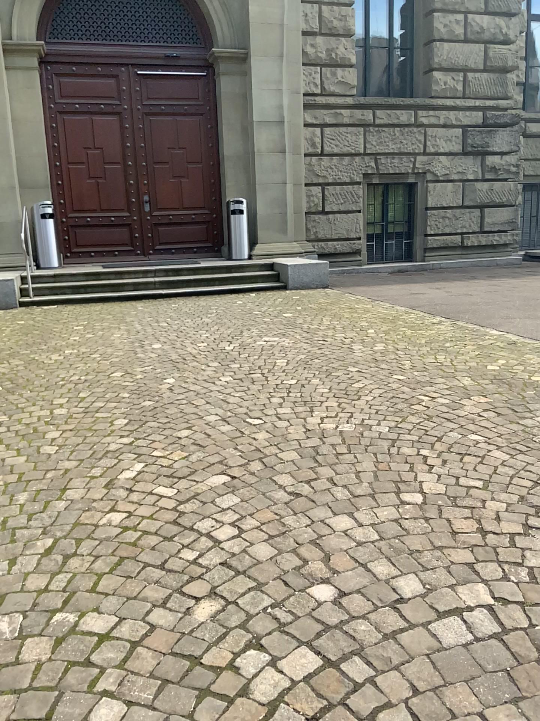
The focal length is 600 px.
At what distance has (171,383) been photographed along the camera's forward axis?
4406 mm

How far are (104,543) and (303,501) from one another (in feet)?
2.72

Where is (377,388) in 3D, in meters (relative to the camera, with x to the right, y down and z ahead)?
(0.75, 0.25, 4.16)

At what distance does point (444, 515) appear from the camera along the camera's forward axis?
2.40 meters

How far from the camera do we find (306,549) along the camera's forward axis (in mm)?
2193

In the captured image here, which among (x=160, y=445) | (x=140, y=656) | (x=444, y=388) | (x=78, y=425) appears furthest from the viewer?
(x=444, y=388)

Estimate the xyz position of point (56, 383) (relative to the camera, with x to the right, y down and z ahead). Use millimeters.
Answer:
(-1623, 232, 4598)

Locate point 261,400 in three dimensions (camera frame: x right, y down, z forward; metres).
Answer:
(-0.05, 0.31, 3.94)

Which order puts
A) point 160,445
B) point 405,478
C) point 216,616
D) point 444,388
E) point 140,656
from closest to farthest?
1. point 140,656
2. point 216,616
3. point 405,478
4. point 160,445
5. point 444,388

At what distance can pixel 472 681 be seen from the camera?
1.55 metres

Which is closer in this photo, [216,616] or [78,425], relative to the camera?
[216,616]

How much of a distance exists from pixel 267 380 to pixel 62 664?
2.87 m

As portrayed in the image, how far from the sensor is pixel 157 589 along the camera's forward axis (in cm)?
198

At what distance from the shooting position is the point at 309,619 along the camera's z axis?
5.91 feet

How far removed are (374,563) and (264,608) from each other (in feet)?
1.47

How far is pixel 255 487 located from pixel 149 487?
0.49m

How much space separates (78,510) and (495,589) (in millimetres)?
1655

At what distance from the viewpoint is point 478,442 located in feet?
10.4

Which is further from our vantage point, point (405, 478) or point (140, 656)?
point (405, 478)

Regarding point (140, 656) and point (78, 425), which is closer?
point (140, 656)

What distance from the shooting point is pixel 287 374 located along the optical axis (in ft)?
14.8

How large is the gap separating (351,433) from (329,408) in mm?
440

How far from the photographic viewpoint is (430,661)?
1624mm
